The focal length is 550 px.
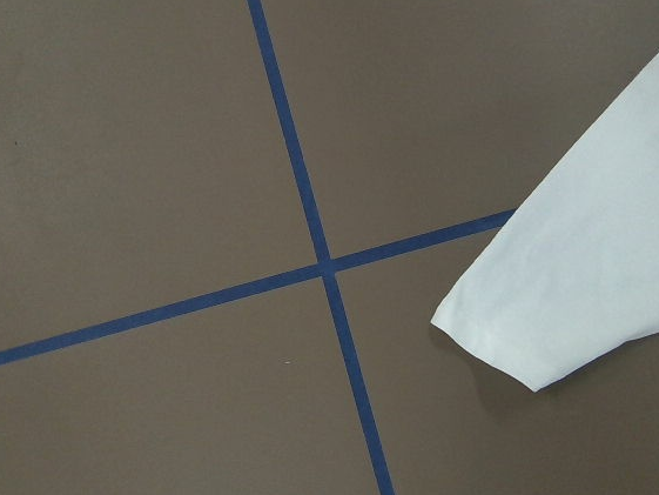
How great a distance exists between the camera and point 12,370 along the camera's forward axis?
41.7 centimetres

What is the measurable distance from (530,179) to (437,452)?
21.0 cm

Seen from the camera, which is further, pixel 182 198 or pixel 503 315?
pixel 182 198

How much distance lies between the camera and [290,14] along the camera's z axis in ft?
1.40

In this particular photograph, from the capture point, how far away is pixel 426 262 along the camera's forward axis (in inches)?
15.78

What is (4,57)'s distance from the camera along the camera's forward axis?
17.43 inches

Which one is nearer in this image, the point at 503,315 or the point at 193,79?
the point at 503,315

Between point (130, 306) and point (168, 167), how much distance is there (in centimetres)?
10.9

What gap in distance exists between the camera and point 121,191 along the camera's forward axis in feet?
1.39

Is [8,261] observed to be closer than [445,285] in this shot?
No

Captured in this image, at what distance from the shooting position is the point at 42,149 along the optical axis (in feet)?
1.42

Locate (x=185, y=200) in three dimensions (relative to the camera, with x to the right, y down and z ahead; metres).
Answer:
(-0.110, -0.036, 0.419)

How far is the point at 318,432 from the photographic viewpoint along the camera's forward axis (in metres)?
0.40

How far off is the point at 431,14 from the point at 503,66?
2.66 inches

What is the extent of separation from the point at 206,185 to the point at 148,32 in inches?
5.17

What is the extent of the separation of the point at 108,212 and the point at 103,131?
0.06 m

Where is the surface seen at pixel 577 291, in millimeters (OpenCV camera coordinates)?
(178, 31, 388)

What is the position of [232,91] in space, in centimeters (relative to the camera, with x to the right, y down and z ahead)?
(-7.5, -12.0, 42.5)

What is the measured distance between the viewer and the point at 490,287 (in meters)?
0.39

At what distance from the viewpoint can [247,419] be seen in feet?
1.31

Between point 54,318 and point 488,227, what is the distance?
33.3 centimetres
